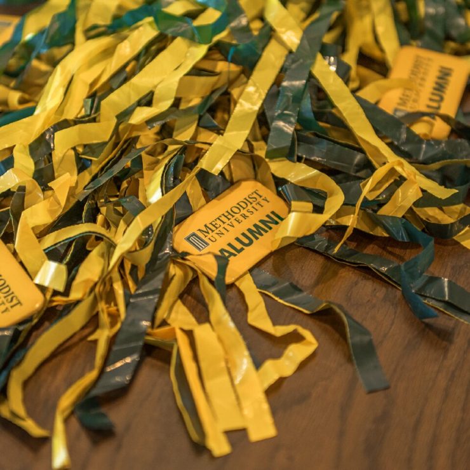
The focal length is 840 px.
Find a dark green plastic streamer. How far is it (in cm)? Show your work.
Pixel: (130, 333)
Endpoints: (90, 428), (172, 213)
Size in the image = √((172 − 90)² + (428 − 213)²) = 230 px
Physical size ≈ 13.9 cm
Distance = focal length × physical size / size in the image = 840 × 13.9 / 230 = 50.8 cm
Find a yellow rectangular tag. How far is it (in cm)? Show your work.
Pixel: (232, 229)
Endpoints: (188, 257), (281, 199)
Size in the image = √((281 − 188)² + (257 − 199)²) = 110 px
Physical size ≈ 7.4 cm
Distance = focal length × physical size / size in the image = 840 × 7.4 / 110 = 56.5 cm
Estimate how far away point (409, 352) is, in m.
0.513
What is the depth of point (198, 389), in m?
0.489
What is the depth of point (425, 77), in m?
0.677
